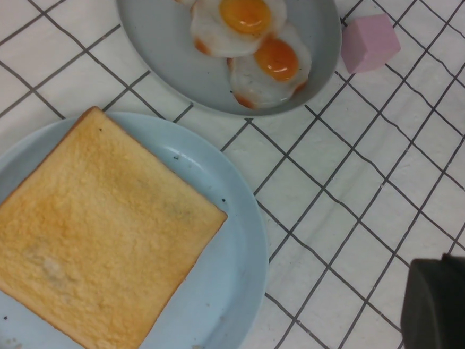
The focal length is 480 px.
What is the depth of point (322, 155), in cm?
39.2
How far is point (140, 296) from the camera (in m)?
0.290
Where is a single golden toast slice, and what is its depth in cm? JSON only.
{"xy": [86, 232], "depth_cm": 27.8}
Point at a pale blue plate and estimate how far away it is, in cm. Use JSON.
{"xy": [235, 232], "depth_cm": 34.3}
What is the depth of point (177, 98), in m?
0.367
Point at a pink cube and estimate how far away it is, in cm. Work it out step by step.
Pixel: (370, 41)
Opposite edges: (356, 16), (377, 68)
Size in the image = √((377 − 356)² + (68 − 16)²) = 56 px
Actual size ≈ 4.8 cm
Depth = focal length × actual size ÷ size in the image = 480 × 4.8 ÷ 56 = 41.1 cm
